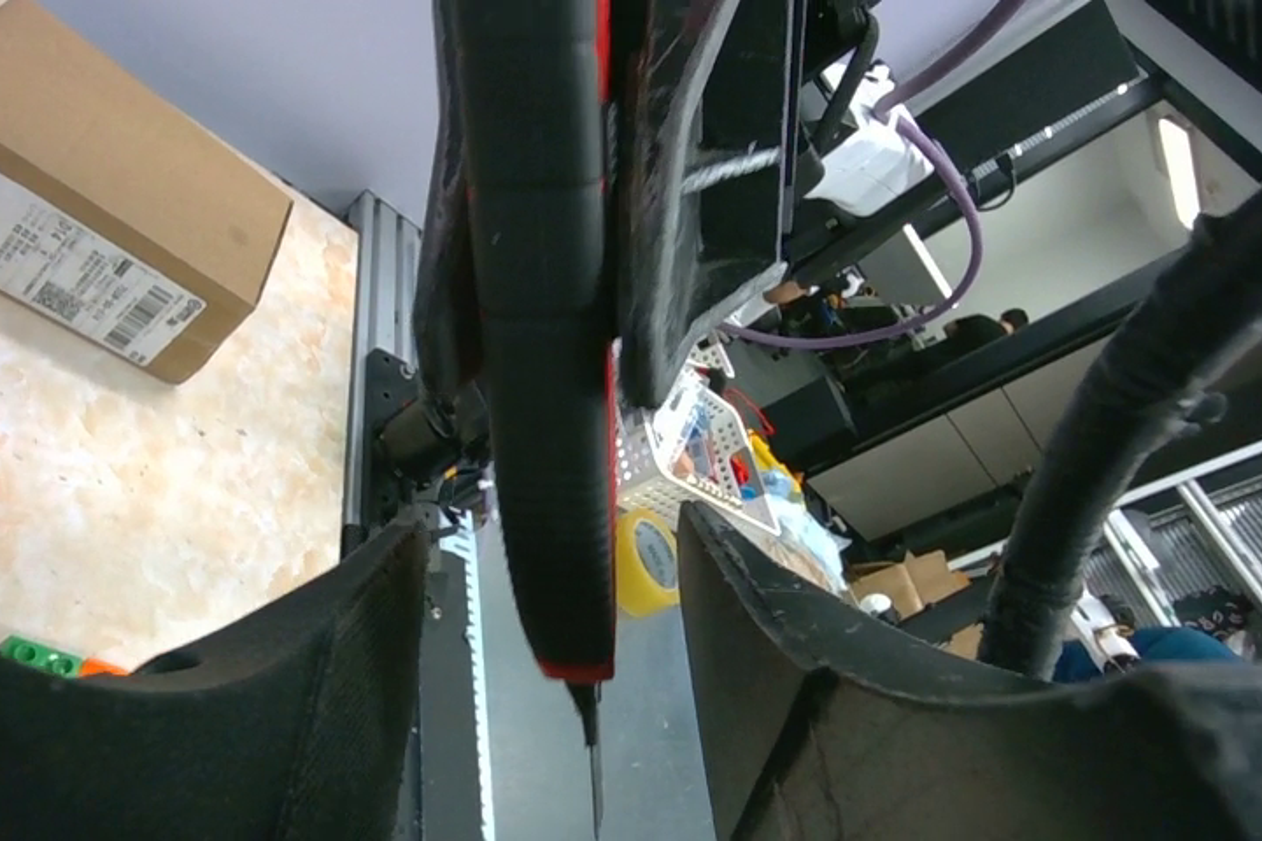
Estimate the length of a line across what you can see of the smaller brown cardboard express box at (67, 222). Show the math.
Real size ≈ 14.5 cm
Opposite edges: (24, 304), (141, 85)
Size in pixels = √((141 - 24)² + (304 - 85)²) = 248 px
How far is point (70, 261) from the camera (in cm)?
40.9
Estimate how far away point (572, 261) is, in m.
0.09
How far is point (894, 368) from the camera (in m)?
4.36
